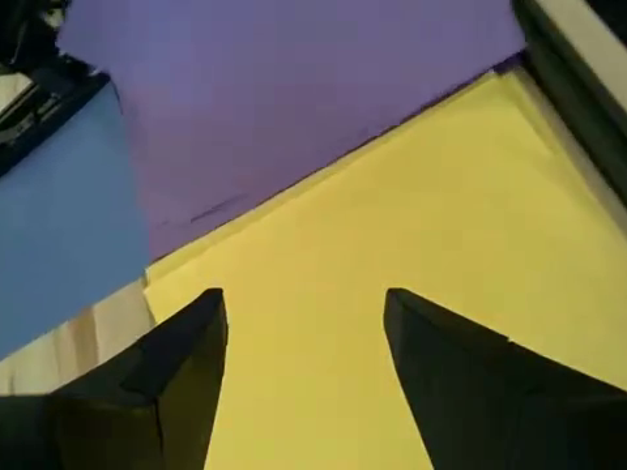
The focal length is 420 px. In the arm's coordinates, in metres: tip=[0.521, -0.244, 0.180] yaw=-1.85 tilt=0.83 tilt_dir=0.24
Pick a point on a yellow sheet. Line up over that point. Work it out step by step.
Yellow sheet: at (455, 214)
Where the gripper would land: (427, 349)
Offset right in the image ≈ 0.026 m
Offset up in the image ≈ 0.078 m
Image right, in the arm's axes = (cos(yaw), sin(yaw)) = (cos(-1.85), sin(-1.85)) = (-0.276, -0.961)
Image up, in the arm's axes = (-sin(yaw), cos(yaw)) = (0.961, -0.276)
Move = offset right * image right + offset up * image up = 0.026 * (-0.276, -0.961) + 0.078 * (0.961, -0.276) = (0.068, -0.047) m
New position = tip + move = (0.521, -0.244) + (0.068, -0.047) = (0.589, -0.291) m
Distance to move = sqrt(0.068^2 + (-0.047)^2) = 0.083 m
Lined up before moving (within 0.02 m)? 0.083 >= 0.02, so no
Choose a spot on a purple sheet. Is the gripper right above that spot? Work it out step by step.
Purple sheet: at (264, 82)
Where the gripper would land: (427, 349)
Offset right in the image ≈ -0.103 m
Offset up in the image ≈ 0.219 m
Image right, in the arm's axes = (cos(yaw), sin(yaw)) = (cos(-1.85), sin(-1.85)) = (-0.276, -0.961)
Image up, in the arm's axes = (-sin(yaw), cos(yaw)) = (0.961, -0.276)
Move = offset right * image right + offset up * image up = -0.103 * (-0.276, -0.961) + 0.219 * (0.961, -0.276) = (0.239, 0.039) m
New position = tip + move = (0.521, -0.244) + (0.239, 0.039) = (0.760, -0.205) m
Distance to move = sqrt(0.239^2 + 0.039^2) = 0.242 m
Lined up (within 0.02 m)? 0.242 >= 0.02, so no
